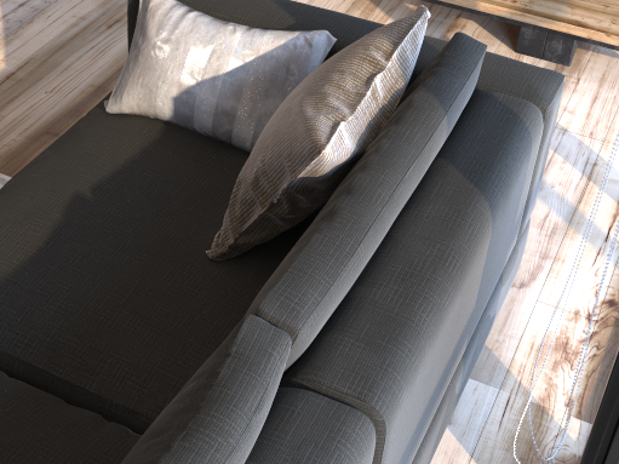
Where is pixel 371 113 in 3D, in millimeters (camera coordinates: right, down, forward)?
(112, -216, 1948)

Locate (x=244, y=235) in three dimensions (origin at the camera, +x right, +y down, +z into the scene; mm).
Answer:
(-123, 6, 2014)

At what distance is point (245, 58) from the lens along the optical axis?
2.24 m

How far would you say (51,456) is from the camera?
1.67 metres

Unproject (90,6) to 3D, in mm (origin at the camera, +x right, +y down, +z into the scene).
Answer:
(-734, -754, 3526)

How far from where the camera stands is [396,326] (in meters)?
1.64

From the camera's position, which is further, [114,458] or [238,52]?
[238,52]

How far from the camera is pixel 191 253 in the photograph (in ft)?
6.73

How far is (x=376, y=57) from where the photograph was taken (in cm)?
200

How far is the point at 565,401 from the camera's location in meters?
2.34

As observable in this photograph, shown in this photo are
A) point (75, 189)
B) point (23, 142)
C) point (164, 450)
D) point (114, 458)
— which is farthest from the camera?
point (23, 142)

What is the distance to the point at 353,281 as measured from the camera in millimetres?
1660

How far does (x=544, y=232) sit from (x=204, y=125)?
0.98 metres

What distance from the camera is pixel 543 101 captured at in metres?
2.17

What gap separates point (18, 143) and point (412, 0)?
152 cm

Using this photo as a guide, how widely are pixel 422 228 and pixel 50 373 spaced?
0.68m

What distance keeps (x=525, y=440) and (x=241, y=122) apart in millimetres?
875

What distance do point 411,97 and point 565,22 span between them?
1.49 m

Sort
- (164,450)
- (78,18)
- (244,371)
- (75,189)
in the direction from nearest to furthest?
(164,450), (244,371), (75,189), (78,18)

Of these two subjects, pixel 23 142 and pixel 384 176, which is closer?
pixel 384 176

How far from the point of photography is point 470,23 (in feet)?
11.8

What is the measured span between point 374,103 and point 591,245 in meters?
1.02

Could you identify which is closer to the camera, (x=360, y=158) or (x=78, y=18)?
(x=360, y=158)
